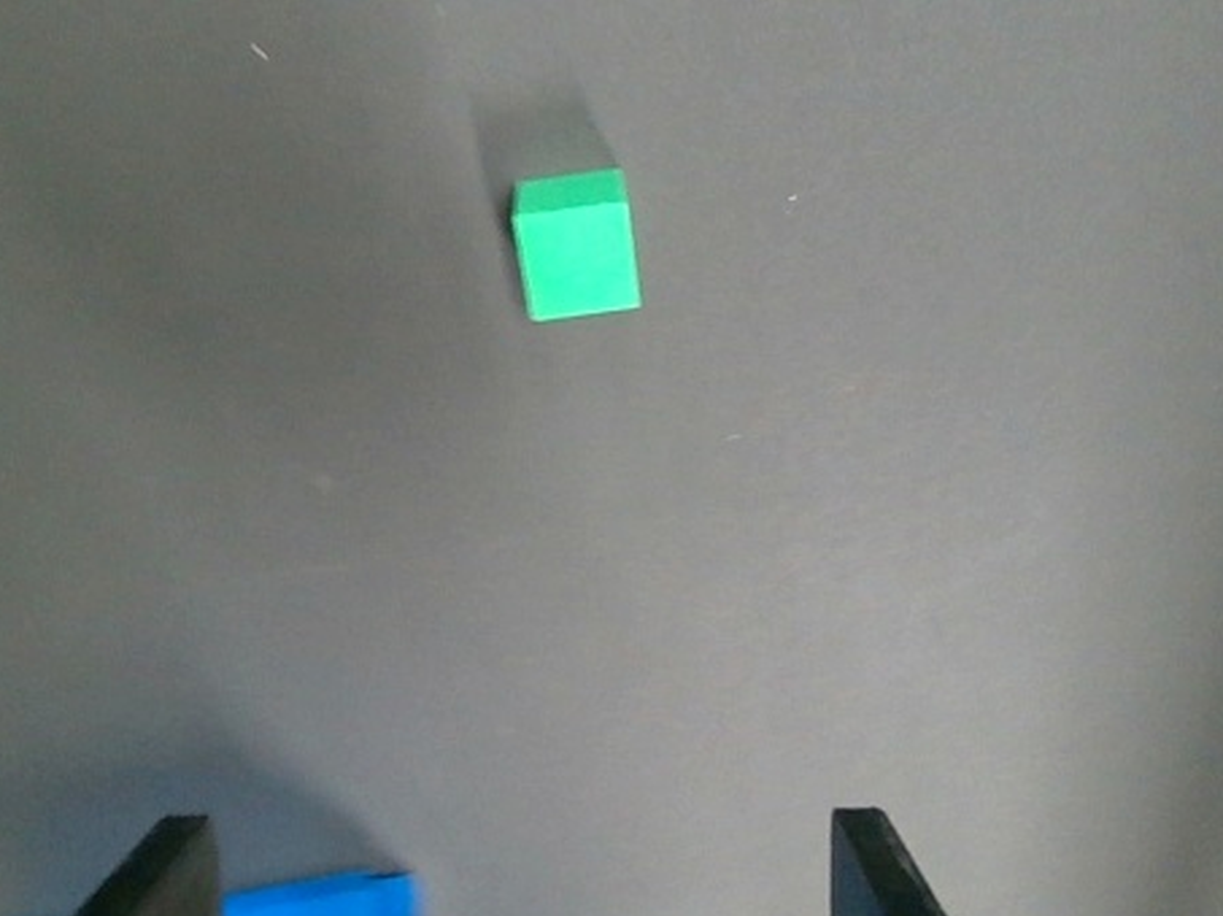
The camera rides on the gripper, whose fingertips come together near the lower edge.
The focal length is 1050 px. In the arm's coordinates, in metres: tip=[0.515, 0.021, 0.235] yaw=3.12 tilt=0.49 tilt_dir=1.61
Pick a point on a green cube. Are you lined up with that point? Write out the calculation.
Green cube: at (571, 217)
Going straight down, the gripper lands at: (533, 320)
Error right in the picture ≈ 0.013 m
Error up in the picture ≈ 0.034 m
Picture right, in the arm's axes = (cos(yaw), sin(yaw)) = (cos(3.12), sin(3.12)) = (-1.000, 0.022)
Picture up, in the arm's axes = (-sin(yaw), cos(yaw)) = (-0.022, -1.000)
Move = error right · picture right + error up · picture up = 0.013 · (-1.000, 0.022) + 0.034 · (-0.022, -1.000) = (-0.014, -0.034) m
New position = tip + move = (0.515, 0.021) + (-0.014, -0.034) = (0.501, -0.013) m
Distance to move = √((-0.014)² + (-0.034)²) = 0.037 m
Lined up (within 0.02 m)? 0.037 ≥ 0.02, so no
